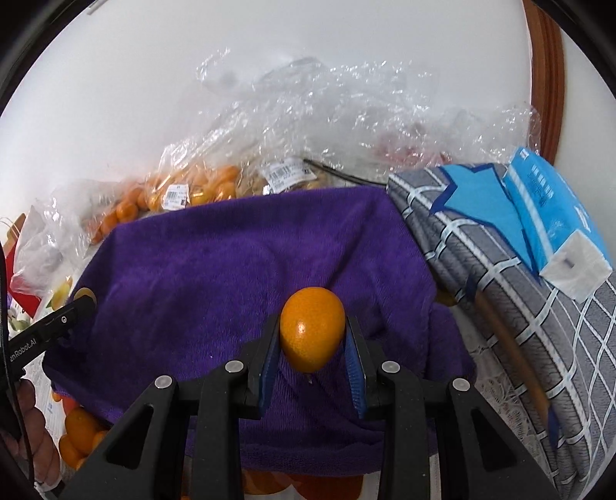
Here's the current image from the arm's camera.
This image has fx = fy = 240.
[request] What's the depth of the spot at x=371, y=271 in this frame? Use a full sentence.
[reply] Looking through the camera, the spot at x=371, y=271 is about 17.0 centimetres away.
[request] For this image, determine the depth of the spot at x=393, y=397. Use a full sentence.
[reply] The spot at x=393, y=397 appears at a camera distance of 6.1 centimetres.
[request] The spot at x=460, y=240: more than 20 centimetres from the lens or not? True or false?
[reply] False.
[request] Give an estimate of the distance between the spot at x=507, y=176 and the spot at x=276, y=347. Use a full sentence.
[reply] The estimated distance from the spot at x=276, y=347 to the spot at x=507, y=176 is 30.4 centimetres.
